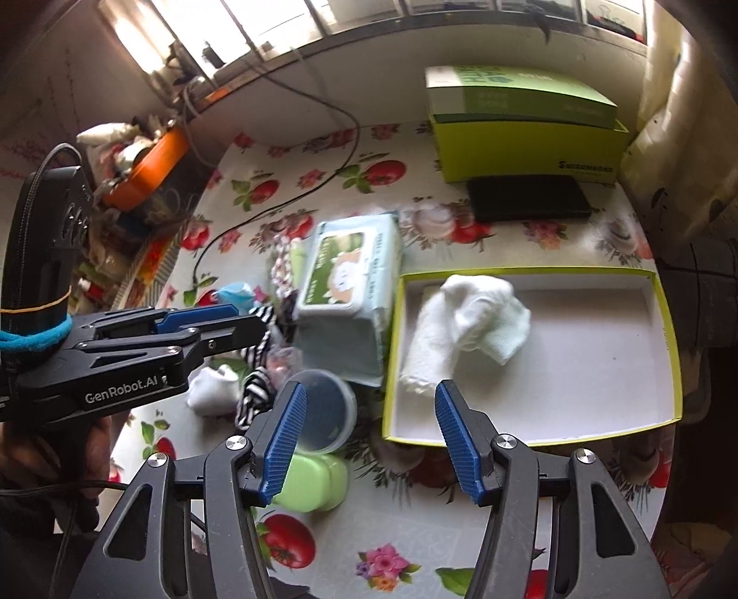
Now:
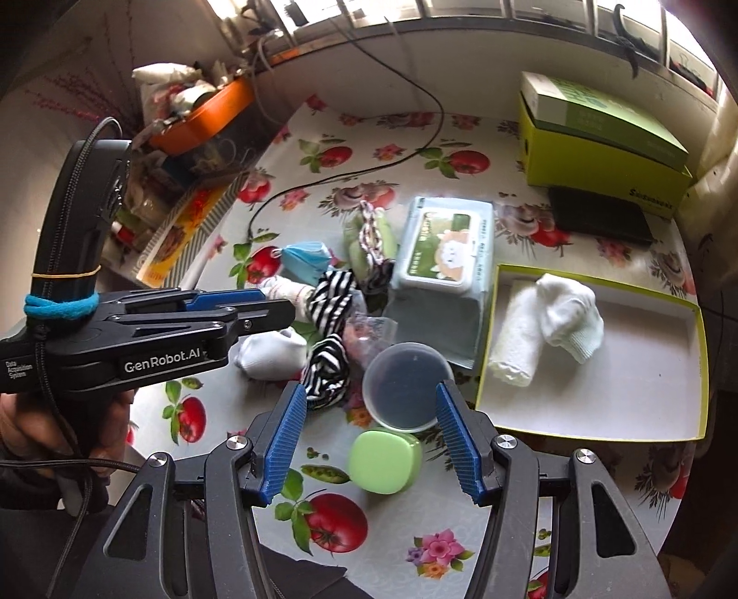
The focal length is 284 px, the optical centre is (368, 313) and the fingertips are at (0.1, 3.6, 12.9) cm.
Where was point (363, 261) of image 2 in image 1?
[276, 295]
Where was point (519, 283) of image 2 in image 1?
[430, 289]
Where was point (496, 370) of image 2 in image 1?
[406, 385]
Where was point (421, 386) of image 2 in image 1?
[325, 409]
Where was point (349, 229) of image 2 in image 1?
[269, 265]
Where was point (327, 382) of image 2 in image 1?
[258, 412]
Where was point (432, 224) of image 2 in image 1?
[328, 249]
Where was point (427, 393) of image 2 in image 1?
[331, 415]
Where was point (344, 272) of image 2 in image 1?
[267, 306]
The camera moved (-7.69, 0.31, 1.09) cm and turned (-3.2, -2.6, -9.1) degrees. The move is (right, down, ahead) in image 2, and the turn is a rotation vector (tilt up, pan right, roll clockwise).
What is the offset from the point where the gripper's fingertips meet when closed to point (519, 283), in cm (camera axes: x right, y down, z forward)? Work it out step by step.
Same point in image 1: (430, 289)
Lens distortion: too large to triangulate
Estimated depth ≈ 25.3 cm
Right of the camera ≈ 15.0 cm
Down from the camera ≈ -3.0 cm
From the fingertips = (right, down, depth) - fingertips = (15.0, -3.0, 25.3) - (0.1, 3.6, 12.9) = (14.9, -6.6, 12.4) cm
Between the fingers? no
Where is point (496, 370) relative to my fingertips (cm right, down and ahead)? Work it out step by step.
Same point in image 1: (406, 385)
Lens distortion: too large to triangulate
Estimated depth ≈ 22.7 cm
Right of the camera ≈ 11.1 cm
Down from the camera ≈ 5.0 cm
From the fingertips = (right, down, depth) - fingertips = (11.1, 5.0, 22.7) - (0.1, 3.6, 12.9) = (11.0, 1.4, 9.8) cm
Between the fingers? no
